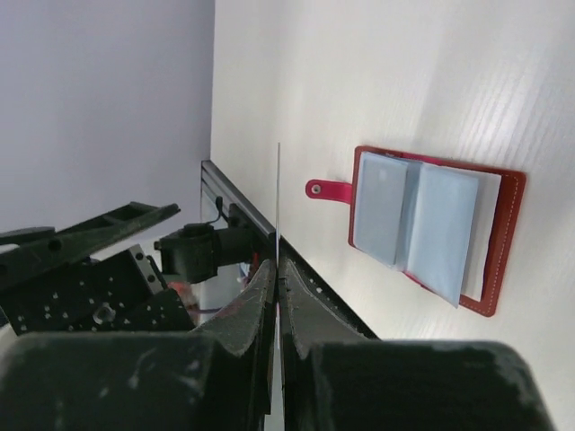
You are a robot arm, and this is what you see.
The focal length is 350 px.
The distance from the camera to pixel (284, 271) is 12 centimeters.
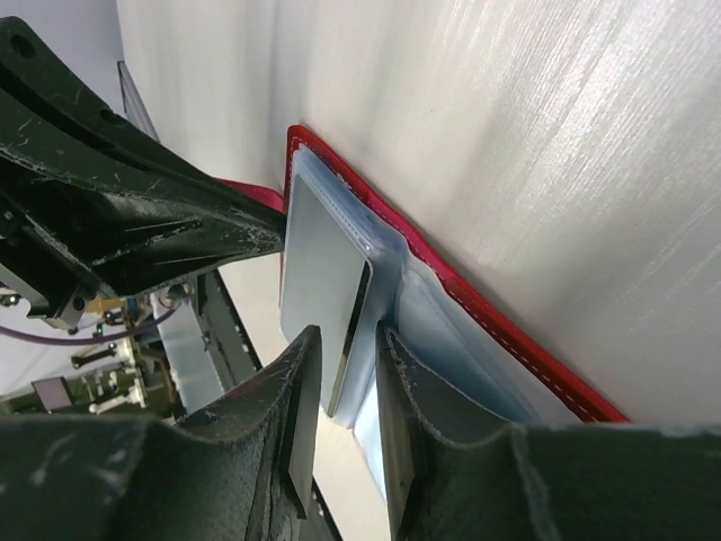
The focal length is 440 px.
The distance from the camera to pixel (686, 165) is 7 centimeters.
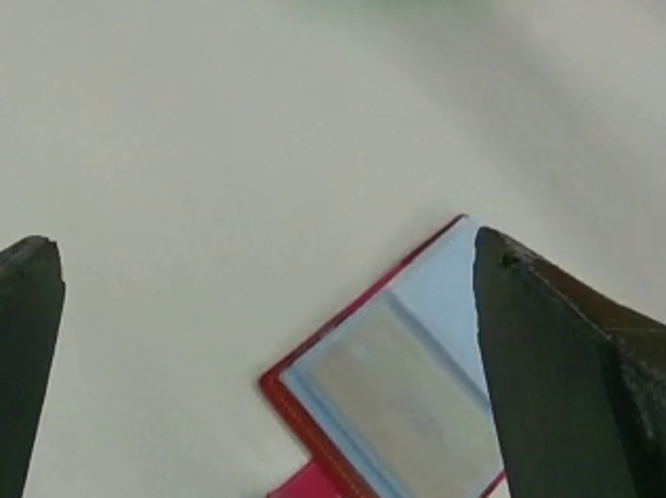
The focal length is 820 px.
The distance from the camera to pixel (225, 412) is 37 centimeters.
